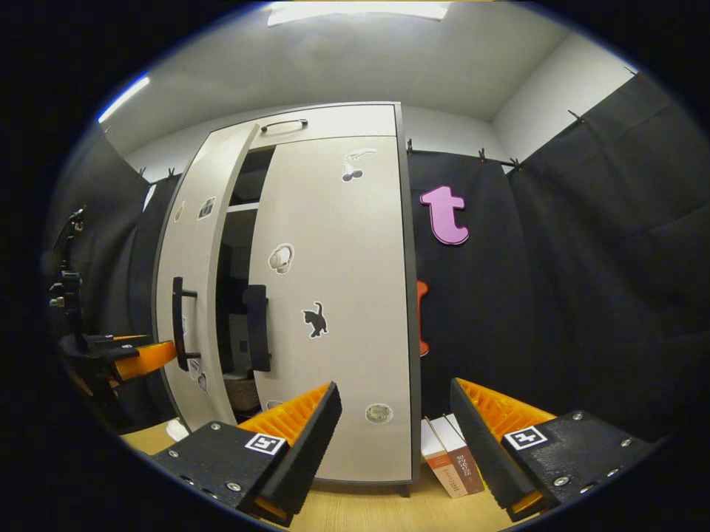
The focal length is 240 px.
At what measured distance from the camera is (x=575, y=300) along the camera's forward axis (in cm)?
52.3

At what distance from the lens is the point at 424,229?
0.878 m

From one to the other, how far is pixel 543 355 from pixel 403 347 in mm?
722

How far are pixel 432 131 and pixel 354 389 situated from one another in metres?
1.921

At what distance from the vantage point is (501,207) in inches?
32.98

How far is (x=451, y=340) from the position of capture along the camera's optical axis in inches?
29.11

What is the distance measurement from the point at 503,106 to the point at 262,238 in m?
2.243

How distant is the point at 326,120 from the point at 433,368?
903mm

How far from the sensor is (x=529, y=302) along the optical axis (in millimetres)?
700

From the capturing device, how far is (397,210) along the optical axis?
1.197 ft

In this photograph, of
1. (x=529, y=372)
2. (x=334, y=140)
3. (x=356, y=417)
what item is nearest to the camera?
(x=356, y=417)

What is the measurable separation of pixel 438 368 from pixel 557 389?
482mm

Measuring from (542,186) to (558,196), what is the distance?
0.116 m

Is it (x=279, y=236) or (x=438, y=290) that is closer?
(x=279, y=236)

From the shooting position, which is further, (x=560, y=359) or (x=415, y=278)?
(x=560, y=359)

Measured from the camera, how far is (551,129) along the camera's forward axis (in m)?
0.813

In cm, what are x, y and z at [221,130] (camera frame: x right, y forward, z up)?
(-38.8, 47.0, 41.8)

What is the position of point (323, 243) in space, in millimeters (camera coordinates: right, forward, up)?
(-49, 359, 39)

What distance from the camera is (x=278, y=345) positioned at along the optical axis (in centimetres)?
32.7

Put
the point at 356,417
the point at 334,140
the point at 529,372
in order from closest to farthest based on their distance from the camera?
1. the point at 356,417
2. the point at 334,140
3. the point at 529,372

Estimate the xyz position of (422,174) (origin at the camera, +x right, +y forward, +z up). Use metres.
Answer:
(0.287, 0.945, 0.464)

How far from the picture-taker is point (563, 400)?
441 millimetres

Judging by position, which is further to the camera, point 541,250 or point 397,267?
point 541,250
